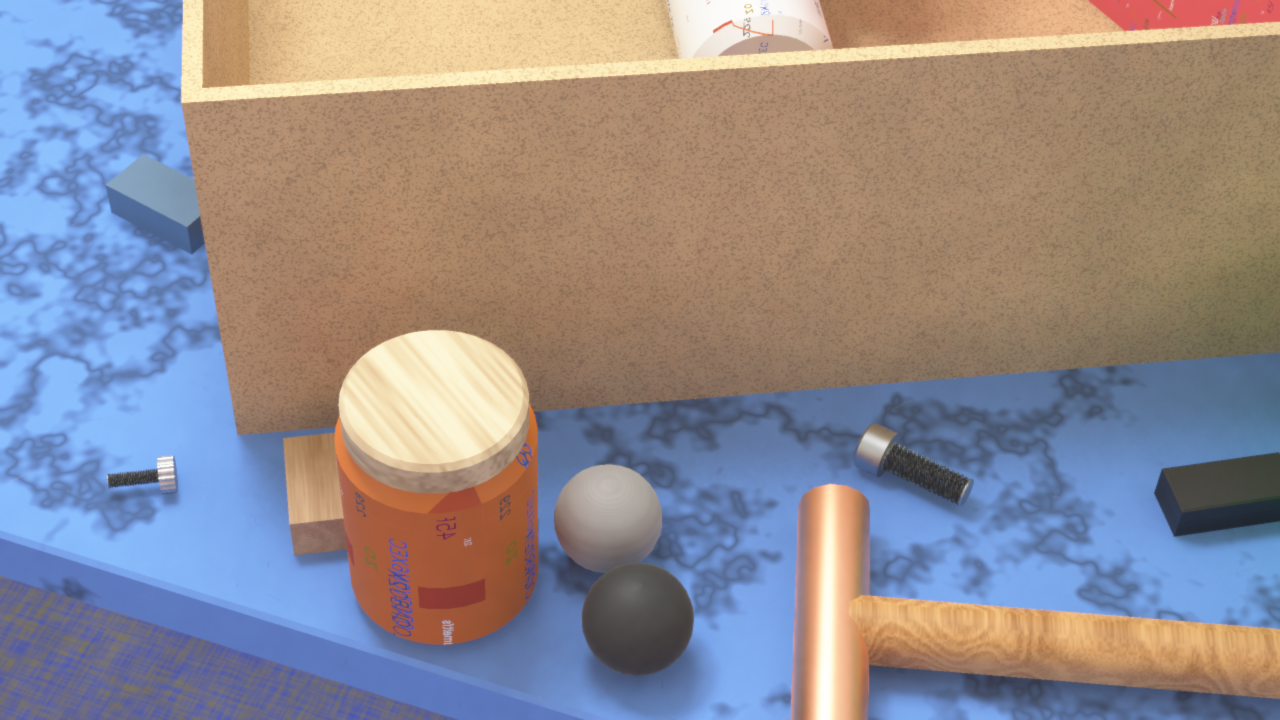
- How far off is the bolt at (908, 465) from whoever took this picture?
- 81.8 cm
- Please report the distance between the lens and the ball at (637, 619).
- 73.7 cm
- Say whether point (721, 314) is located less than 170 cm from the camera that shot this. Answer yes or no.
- yes
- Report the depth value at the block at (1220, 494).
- 80.8 cm
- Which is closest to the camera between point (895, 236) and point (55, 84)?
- point (895, 236)
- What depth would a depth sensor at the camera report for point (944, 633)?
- 75.2 cm
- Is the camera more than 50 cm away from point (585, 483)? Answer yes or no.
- yes
